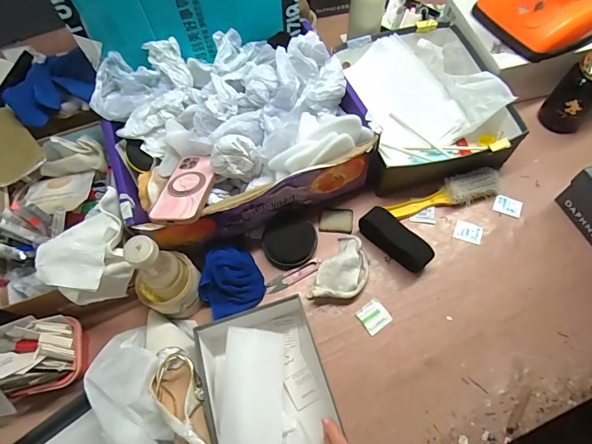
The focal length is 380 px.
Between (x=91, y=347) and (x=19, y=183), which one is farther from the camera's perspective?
(x=19, y=183)

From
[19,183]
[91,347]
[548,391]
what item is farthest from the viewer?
[19,183]

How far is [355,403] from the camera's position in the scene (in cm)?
54.6

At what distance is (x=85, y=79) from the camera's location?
66.4 cm

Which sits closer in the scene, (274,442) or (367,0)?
(274,442)

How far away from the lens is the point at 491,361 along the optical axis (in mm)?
565

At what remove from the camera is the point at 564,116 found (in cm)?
69.7

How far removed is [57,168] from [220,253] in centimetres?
34.5

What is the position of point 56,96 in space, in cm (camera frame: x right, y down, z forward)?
(-42.4, -22.1, 66.8)

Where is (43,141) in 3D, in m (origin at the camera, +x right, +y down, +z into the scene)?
(-0.449, -0.143, 0.672)

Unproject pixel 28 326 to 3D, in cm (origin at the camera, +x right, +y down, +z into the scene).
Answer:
(-38.1, 14.9, 53.7)

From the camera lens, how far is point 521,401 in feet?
1.747

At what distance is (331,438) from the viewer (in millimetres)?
450

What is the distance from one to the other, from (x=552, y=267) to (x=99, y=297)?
0.713m

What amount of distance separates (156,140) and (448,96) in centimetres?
53.3

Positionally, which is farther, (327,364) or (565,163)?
(565,163)

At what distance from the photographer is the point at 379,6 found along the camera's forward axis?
729mm

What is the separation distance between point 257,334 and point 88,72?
0.533m

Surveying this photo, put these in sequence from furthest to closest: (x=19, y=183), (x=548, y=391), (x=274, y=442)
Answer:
1. (x=19, y=183)
2. (x=548, y=391)
3. (x=274, y=442)

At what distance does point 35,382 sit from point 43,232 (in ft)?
0.724

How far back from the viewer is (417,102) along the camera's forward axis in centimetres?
73.8

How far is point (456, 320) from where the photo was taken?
0.597m

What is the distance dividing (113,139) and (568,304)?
768 millimetres
